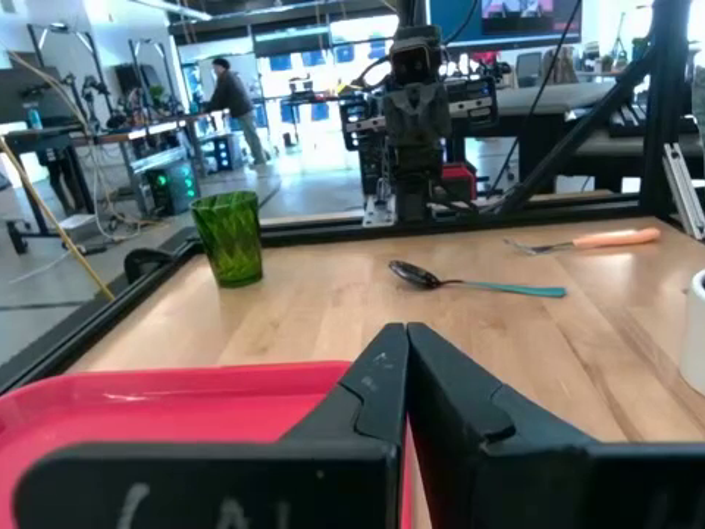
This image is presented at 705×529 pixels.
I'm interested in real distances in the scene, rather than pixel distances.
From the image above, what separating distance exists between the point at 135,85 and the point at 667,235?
4719 mm

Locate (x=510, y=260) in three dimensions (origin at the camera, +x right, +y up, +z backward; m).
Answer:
(0.198, 0.005, -0.589)

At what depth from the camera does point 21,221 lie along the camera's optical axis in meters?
3.774

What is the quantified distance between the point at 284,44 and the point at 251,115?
0.736m

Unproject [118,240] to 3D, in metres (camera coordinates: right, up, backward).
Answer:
(-1.783, 0.184, -3.656)

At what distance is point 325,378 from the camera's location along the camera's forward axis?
1.246 feet

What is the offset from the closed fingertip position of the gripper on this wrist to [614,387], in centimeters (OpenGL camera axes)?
(18.3, -7.2, -23.8)

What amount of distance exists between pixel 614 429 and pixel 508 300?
0.202 meters

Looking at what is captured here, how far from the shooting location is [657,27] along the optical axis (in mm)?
607

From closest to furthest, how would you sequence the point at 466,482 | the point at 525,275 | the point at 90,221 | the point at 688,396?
the point at 466,482 → the point at 688,396 → the point at 525,275 → the point at 90,221

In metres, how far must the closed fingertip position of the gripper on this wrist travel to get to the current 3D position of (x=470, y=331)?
0.357

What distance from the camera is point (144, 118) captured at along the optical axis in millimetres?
4164

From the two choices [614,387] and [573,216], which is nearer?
[614,387]

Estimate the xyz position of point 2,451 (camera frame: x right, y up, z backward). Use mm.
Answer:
(-268, -144, -366)

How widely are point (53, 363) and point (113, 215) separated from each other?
12.462 ft

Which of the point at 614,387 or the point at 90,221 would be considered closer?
the point at 614,387

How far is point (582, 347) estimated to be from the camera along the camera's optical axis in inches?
15.72

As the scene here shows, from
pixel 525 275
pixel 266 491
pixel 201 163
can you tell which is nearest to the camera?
pixel 266 491

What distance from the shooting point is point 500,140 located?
99.7 cm

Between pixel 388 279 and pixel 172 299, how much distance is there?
278 millimetres

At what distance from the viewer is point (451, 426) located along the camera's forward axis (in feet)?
0.234

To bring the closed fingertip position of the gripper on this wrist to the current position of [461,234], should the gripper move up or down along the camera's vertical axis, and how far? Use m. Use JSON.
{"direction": "up", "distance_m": 0.065}

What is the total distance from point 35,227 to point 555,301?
14.272 feet

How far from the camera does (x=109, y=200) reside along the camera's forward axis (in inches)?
149.48

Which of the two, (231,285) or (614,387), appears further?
(231,285)

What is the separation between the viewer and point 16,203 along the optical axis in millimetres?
3956

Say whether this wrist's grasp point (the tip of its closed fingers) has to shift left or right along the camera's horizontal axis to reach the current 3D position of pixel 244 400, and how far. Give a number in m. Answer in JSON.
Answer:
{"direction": "left", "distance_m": 0.100}
